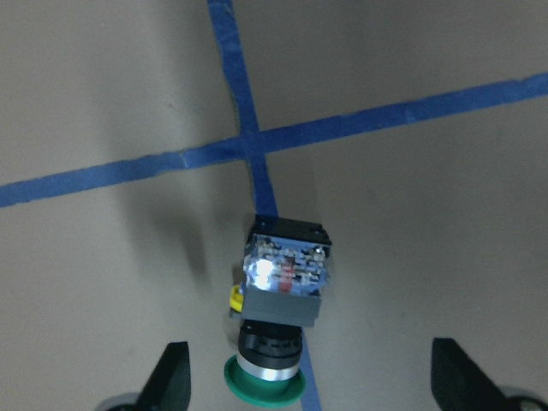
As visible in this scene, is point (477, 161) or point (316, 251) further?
point (477, 161)

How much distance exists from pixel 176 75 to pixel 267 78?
0.039 meters

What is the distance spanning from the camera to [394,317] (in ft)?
0.662

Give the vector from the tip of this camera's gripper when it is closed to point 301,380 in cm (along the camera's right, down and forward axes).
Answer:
(-0.1, 2.3, 2.5)

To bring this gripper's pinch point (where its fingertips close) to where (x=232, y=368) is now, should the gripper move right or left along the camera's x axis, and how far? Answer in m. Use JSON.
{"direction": "left", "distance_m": 0.032}

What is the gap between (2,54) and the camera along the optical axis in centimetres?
16.4

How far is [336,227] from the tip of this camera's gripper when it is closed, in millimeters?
58

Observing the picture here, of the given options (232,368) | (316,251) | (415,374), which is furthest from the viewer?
(415,374)

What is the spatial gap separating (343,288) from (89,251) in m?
0.124

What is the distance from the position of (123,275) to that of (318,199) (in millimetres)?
100

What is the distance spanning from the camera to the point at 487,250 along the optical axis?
0.636ft

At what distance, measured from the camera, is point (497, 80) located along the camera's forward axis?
173mm

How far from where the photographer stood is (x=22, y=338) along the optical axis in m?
0.199

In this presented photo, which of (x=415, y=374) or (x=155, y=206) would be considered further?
(x=415, y=374)

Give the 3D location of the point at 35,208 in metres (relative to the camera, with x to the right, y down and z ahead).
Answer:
(-0.110, 0.001, 0.182)

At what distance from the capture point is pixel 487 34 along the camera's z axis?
168 millimetres

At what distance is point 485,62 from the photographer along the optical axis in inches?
6.74

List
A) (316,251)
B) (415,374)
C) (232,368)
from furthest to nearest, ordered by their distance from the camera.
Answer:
(415,374), (232,368), (316,251)

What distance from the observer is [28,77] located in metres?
0.167

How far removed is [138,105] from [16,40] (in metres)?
0.055

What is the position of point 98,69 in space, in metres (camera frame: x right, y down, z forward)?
(-0.075, -0.058, 0.167)

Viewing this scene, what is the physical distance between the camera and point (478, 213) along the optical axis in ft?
0.619

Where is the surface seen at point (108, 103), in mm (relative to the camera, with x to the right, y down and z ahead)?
(-72, -45, 170)

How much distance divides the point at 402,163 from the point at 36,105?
6.41 inches

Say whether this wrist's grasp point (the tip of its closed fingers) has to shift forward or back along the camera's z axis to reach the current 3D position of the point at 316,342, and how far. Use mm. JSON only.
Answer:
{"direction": "forward", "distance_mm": 44}

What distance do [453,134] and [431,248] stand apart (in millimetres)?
55
